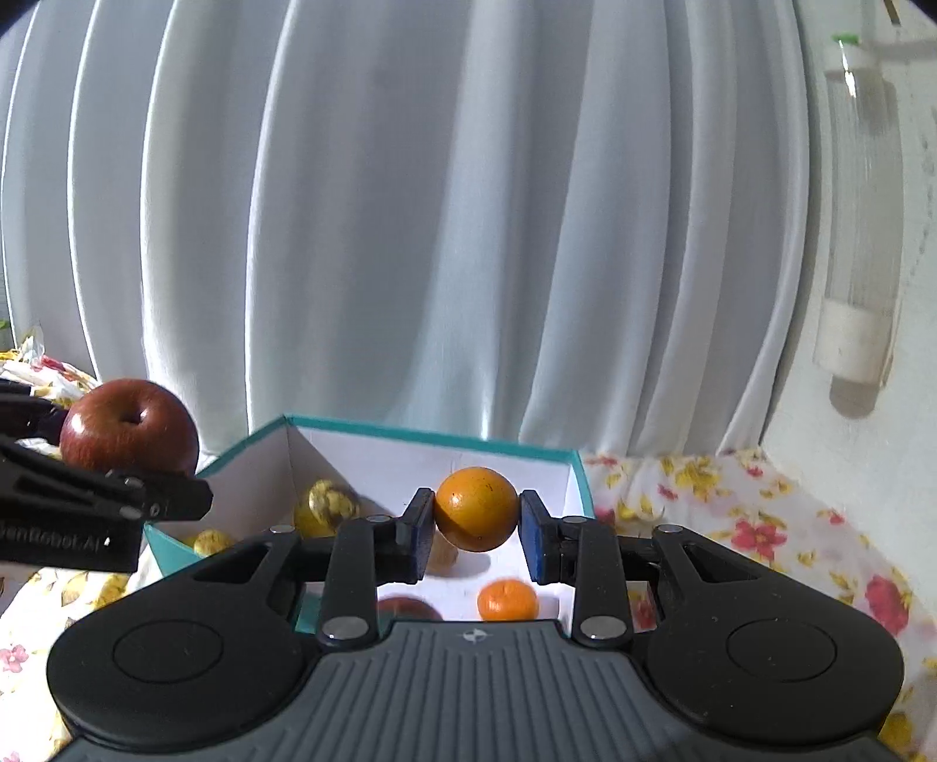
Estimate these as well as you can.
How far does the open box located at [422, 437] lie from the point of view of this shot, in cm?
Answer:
Approximately 38.2 centimeters.
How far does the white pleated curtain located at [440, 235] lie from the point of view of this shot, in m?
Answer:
It's roughly 0.448 meters from the lens.
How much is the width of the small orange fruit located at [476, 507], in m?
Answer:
Best guess: 0.024 meters.
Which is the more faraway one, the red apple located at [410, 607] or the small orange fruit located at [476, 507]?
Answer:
Looks like the red apple.
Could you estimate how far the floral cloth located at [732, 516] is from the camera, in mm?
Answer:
The camera is 430 millimeters from the floral cloth located at [732, 516].
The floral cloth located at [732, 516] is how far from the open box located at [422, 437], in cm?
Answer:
36.4 centimeters
